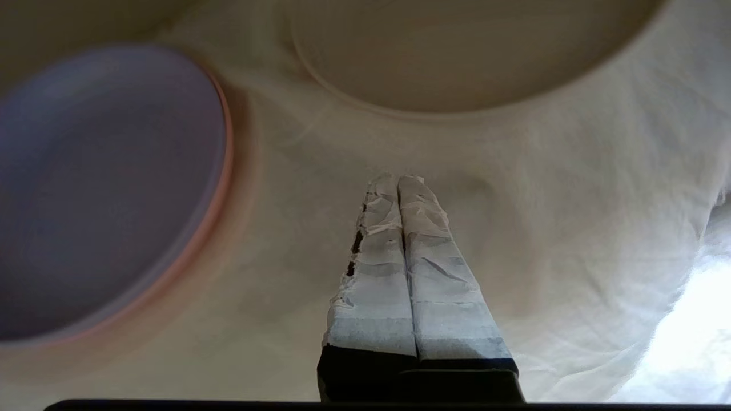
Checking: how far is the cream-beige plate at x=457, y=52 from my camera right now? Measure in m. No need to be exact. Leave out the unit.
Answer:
0.22
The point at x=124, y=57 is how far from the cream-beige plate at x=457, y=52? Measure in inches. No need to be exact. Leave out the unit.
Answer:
9
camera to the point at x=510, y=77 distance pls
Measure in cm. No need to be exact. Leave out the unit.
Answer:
21
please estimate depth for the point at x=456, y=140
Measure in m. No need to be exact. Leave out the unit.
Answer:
0.21
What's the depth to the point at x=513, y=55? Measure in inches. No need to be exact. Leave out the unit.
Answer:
8
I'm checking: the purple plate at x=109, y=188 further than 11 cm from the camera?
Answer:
Yep
